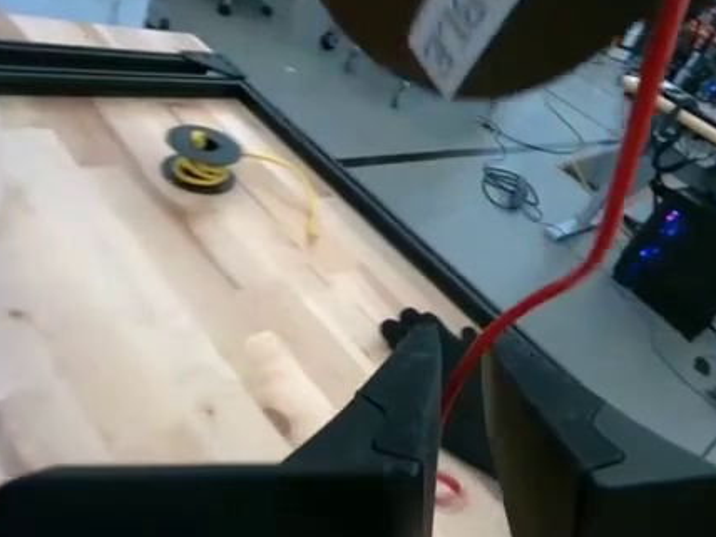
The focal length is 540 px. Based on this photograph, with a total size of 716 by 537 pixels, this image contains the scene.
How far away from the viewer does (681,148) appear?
2266 millimetres

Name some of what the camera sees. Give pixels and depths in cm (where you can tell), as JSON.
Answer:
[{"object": "red cord", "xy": [475, 353]}, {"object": "small yellow spool", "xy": [201, 156], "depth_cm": 50.3}]

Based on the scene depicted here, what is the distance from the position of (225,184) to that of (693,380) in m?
2.050

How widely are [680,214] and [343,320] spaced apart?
218.6 centimetres

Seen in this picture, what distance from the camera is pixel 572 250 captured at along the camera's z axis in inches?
96.18

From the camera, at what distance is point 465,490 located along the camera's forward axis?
0.358 meters

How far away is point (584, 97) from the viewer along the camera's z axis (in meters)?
4.392

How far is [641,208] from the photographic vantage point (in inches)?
116.59

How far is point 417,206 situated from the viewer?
2.242m

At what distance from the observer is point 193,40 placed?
77.0 cm

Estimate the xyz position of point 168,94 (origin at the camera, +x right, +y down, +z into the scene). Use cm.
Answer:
(-21.2, -19.6, 62.8)

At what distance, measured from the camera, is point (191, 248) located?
452mm

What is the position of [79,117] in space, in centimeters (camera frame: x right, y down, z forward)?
(-26.3, -14.4, 53.9)

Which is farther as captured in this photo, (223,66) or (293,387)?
(223,66)

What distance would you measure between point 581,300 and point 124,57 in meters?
1.932

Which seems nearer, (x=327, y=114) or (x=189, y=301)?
(x=189, y=301)

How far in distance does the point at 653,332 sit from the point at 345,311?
6.804 ft
